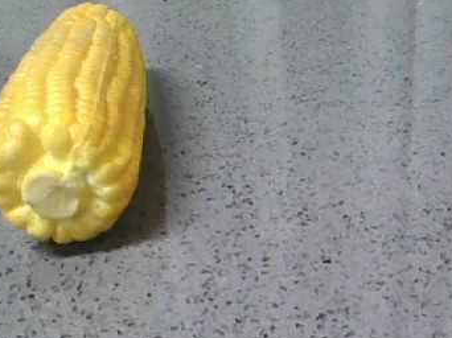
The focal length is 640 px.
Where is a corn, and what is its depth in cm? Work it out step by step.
Location: (64, 126)
Edges: (5, 83), (139, 161)
Size in pixels = √((139 − 5)² + (161 − 83)²) = 155 px
Actual size ≈ 5.3 cm
Distance from the camera = focal length × actual size / size in pixels = 640 × 5.3 / 155 = 21.9 cm
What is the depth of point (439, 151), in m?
0.276
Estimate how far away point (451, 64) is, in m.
0.355
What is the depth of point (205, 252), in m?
0.222
